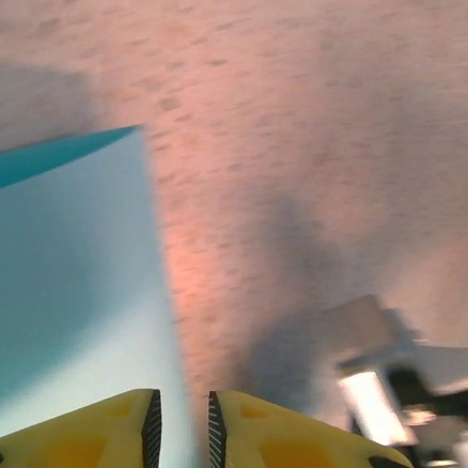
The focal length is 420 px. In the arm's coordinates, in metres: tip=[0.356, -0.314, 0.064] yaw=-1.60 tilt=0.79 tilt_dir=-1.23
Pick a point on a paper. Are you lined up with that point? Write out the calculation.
Paper: pixel (4, 305)
Spot straight below the gripper: (71, 338)
Gap right in the image ~ -0.019 m
Gap up in the image ~ 0.015 m
Image right, in the arm's axes = (cos(yaw), sin(yaw)) = (cos(-1.60), sin(-1.60)) = (-0.029, -1.000)
Image up, in the arm's axes = (-sin(yaw), cos(yaw)) = (1.000, -0.029)
Move = gap right * image right + gap up * image up = -0.019 * (-0.029, -1.000) + 0.015 * (1.000, -0.029) = (0.016, 0.019) m
New position = tip + move = (0.356, -0.314) + (0.016, 0.019) = (0.372, -0.295) m
Distance to move = sqrt(0.016**2 + 0.019**2) = 0.025 m
Lined up (within 0.02 m)? 0.025 >= 0.02, so no
